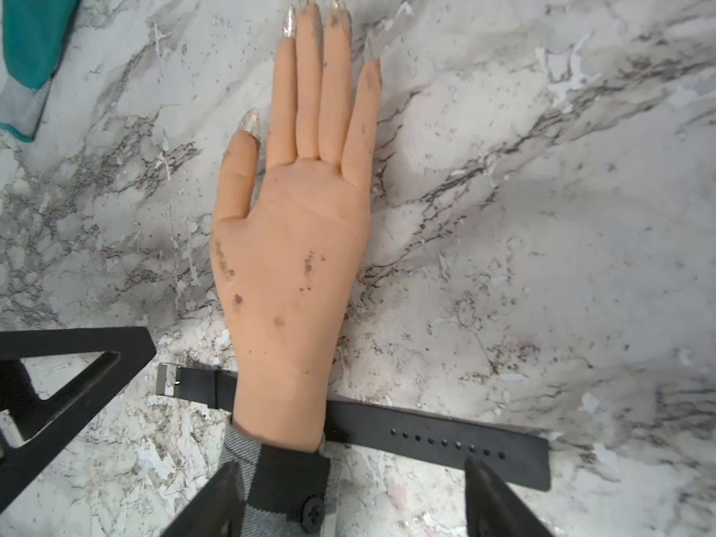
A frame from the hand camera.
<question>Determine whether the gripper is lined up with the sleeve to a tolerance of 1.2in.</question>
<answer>No</answer>
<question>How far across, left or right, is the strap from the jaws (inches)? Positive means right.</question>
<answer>+1.5</answer>
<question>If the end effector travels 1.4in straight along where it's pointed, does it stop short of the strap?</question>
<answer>Yes</answer>
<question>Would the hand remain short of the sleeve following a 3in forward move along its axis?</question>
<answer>No</answer>
